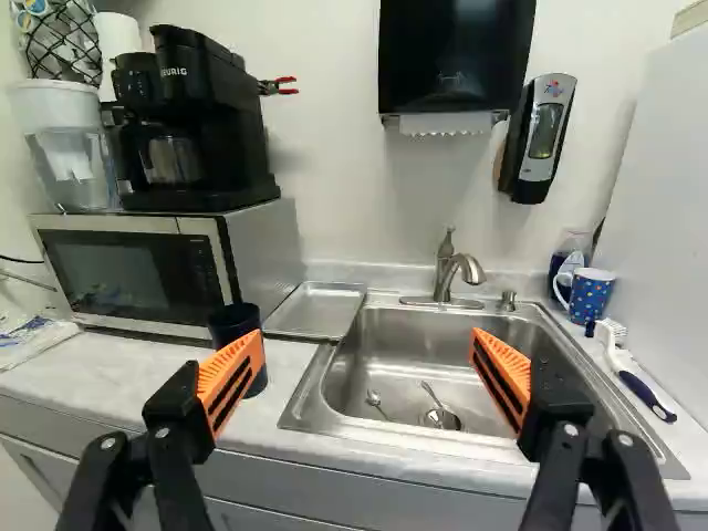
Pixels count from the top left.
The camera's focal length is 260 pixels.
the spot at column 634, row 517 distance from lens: 7.6 centimetres
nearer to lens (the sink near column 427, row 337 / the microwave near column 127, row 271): the microwave
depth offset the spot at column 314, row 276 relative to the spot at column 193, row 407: 83.6 centimetres
